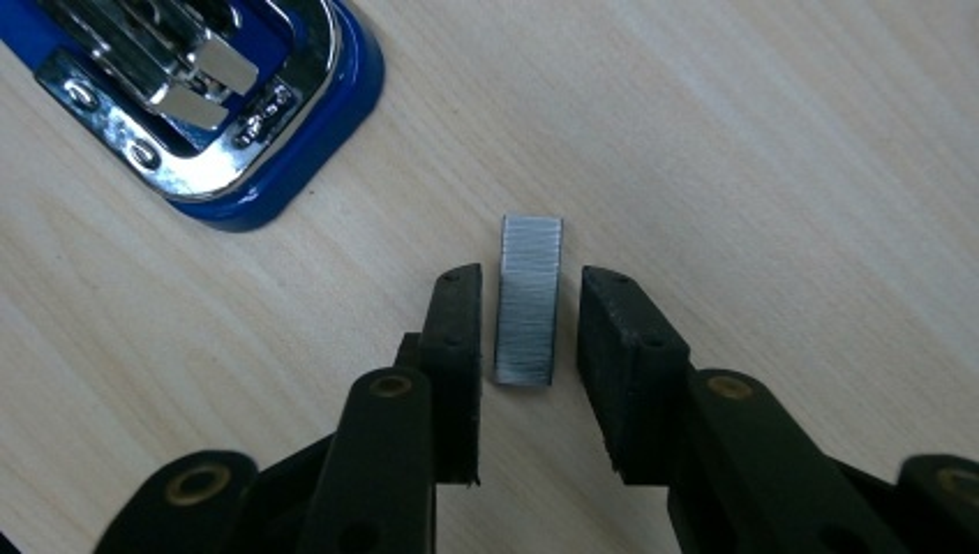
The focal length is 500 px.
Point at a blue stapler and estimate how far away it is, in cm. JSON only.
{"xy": [222, 88], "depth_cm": 10.0}
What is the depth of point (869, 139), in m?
0.113
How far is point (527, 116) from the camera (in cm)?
11.6
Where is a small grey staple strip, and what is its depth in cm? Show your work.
Pixel: (532, 234)
Opposite edges: (522, 385), (533, 217)
Size in the image = sqrt((533 - 522)^2 + (385 - 217)^2) = 168 px
Physical size ≈ 3.9 cm
Depth = focal length * physical size / size in the image = 500 * 3.9 / 168 = 11.6 cm
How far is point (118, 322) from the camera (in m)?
0.122
